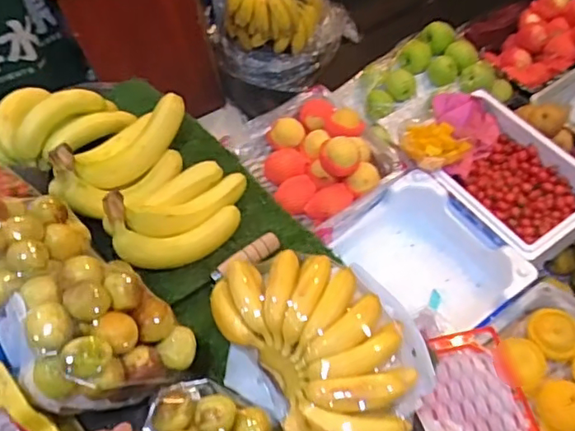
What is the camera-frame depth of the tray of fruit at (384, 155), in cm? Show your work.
Edge pixels: (220, 138), (411, 167)
True size across the view: about 45.1 cm
Size in the image = sqrt((411 - 220)^2 + (167 - 138)^2) = 193 px
Focal length: about 560 px
Depth = focal length * true size / size in the image = 560 * 45.1 / 193 = 130.9 cm
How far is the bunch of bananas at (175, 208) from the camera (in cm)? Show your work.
Edge pixels: (105, 230), (246, 183)
True size across the view: about 18.6 cm
Size in the image = sqrt((246 - 105)^2 + (230 - 183)^2) = 149 px
Depth = focal length * true size / size in the image = 560 * 18.6 / 149 = 69.9 cm
